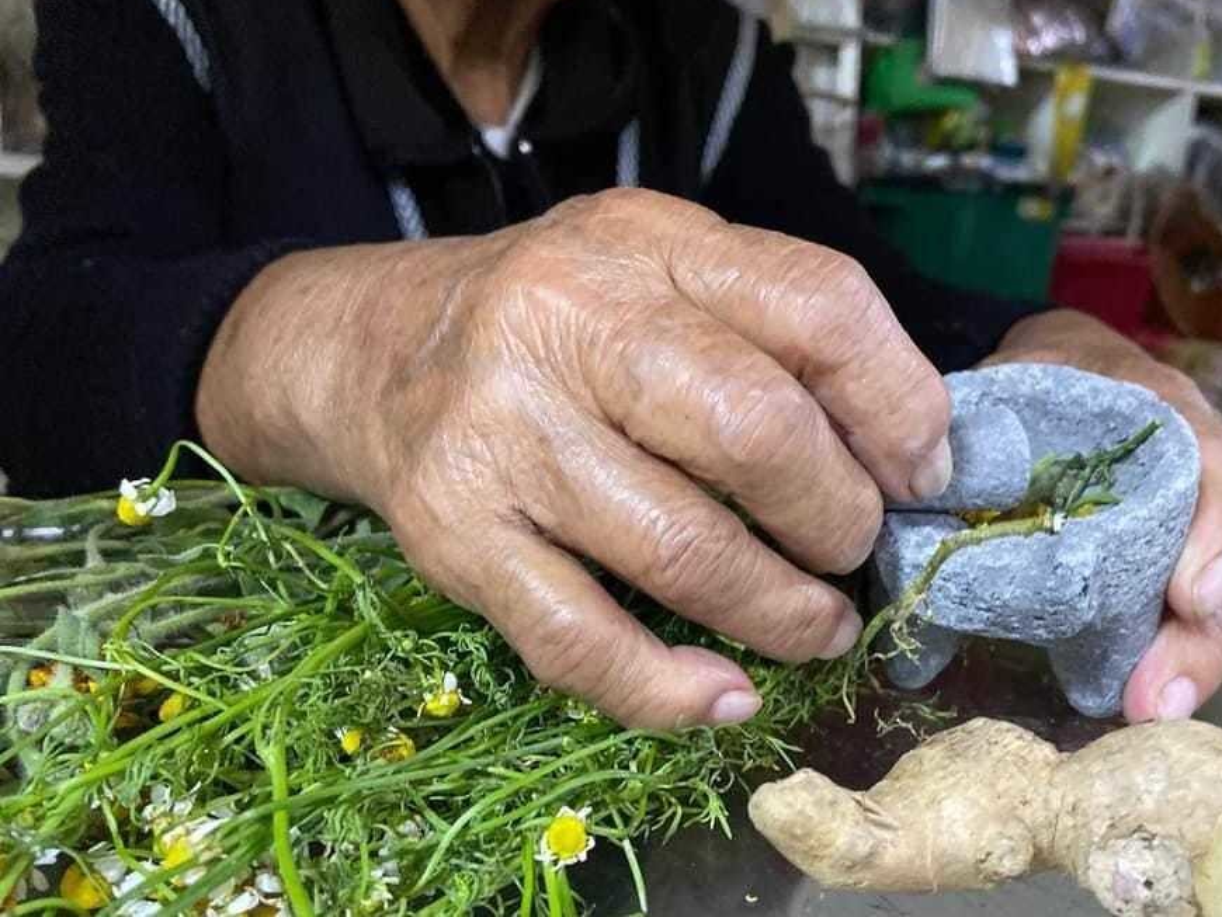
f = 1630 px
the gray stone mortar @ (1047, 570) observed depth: 340 millimeters
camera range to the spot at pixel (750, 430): 317 millimeters
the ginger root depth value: 326 millimeters
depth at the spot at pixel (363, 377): 344 millimeters
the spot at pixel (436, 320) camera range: 336 millimeters
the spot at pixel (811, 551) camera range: 335 millimeters
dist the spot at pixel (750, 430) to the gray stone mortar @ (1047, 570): 72 millimeters
